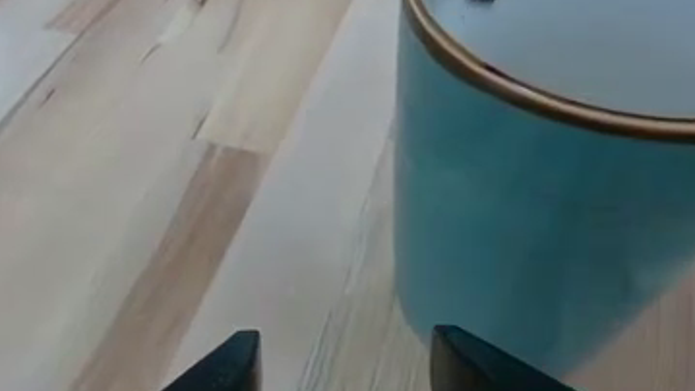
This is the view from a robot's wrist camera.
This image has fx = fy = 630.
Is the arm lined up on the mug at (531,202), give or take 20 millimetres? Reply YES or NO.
NO
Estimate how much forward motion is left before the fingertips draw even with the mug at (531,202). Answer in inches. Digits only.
1.2
